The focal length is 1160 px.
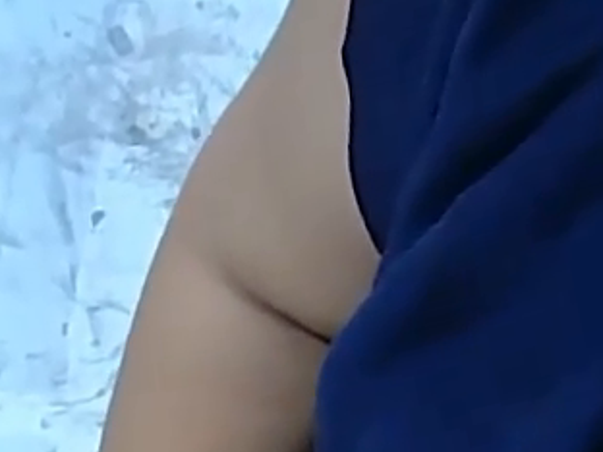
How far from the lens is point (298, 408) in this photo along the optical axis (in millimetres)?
465

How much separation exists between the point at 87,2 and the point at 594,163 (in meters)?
0.66

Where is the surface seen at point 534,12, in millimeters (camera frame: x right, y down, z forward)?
(51, -47, 262)

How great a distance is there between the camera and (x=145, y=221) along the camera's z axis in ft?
2.49

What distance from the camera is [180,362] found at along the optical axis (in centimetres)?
47.2

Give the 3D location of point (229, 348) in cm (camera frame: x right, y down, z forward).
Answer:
(-2.9, 4.9, 45.6)

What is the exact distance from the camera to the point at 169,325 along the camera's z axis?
1.568 ft

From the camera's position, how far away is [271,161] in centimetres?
45.1

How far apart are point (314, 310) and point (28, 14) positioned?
495 millimetres

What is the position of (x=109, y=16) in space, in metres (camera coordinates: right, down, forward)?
(-0.143, -0.155, 0.854)

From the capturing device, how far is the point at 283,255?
444 mm

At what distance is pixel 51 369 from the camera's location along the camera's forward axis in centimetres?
69.4

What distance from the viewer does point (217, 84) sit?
824 mm

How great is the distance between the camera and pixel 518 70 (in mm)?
265
